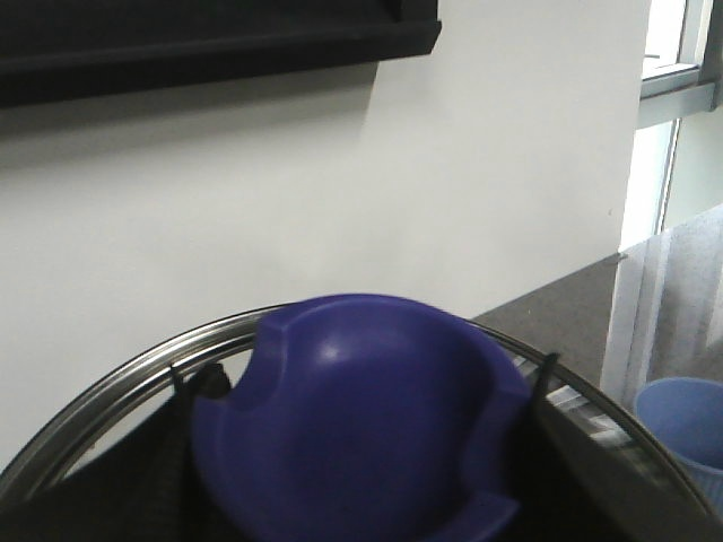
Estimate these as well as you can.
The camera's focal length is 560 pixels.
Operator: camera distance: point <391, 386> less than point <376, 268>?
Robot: Yes.
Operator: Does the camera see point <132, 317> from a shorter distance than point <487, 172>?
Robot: Yes.
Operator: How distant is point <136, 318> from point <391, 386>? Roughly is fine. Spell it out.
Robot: Fourteen inches.
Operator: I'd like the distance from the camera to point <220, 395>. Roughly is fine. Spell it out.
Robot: Four inches.
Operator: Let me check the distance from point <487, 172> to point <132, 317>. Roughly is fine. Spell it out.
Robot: Fourteen inches.
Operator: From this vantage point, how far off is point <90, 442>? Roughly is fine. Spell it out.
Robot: Seven inches.
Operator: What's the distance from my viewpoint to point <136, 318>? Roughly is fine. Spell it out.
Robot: Sixteen inches.
